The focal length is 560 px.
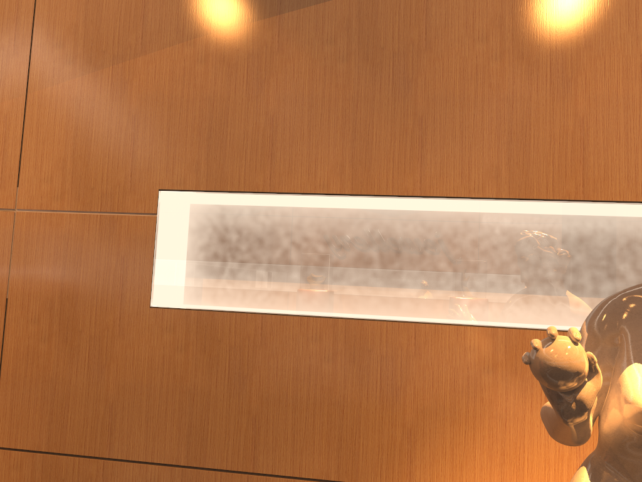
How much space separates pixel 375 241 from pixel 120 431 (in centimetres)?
107

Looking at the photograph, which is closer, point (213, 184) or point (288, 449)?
point (288, 449)

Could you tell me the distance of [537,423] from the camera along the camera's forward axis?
5.54 feet

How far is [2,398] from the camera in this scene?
6.38 ft

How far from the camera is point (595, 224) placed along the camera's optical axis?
67.8 inches

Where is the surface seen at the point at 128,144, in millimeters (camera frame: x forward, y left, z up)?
(1961, 680, 342)

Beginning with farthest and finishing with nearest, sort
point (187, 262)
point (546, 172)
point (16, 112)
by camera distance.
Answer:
1. point (16, 112)
2. point (187, 262)
3. point (546, 172)

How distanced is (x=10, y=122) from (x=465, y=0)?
1.66 metres

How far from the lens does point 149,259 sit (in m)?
1.91

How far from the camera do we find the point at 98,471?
6.14ft

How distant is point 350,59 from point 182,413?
1311 mm

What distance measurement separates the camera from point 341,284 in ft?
5.96

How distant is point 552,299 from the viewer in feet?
5.64

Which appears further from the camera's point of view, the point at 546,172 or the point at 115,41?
the point at 115,41

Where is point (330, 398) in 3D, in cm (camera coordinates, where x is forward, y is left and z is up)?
(178, -3, -50)

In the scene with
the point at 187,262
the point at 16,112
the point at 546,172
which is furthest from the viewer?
the point at 16,112

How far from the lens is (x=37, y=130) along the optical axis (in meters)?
2.02

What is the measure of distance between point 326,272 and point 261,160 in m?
0.44

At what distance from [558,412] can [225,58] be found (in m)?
1.54

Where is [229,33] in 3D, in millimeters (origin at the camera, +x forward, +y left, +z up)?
(1945, 321, 725)

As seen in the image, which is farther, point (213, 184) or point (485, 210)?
point (213, 184)

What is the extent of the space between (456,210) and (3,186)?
161 centimetres

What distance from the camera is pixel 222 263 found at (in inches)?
74.0
